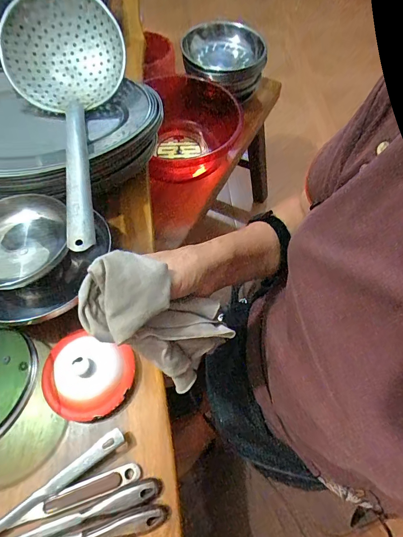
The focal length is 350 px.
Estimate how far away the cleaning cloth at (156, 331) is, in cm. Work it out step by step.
Endpoints: (90, 264), (216, 348)
Real size ≈ 13.4 cm
Size in the image = √((216 − 90)² + (348 − 264)²) = 151 px
Depth = focal length × real size ÷ size in the image = 350 × 13.4 ÷ 151 = 31.1 cm
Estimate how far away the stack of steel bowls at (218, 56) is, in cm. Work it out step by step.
Endpoints: (182, 37), (260, 79)
Real size ≈ 24.9 cm
Size in the image = √((260 − 182)² + (79 − 37)²) = 89 px
Depth = focal length × real size ÷ size in the image = 350 × 24.9 ÷ 89 = 97.9 cm
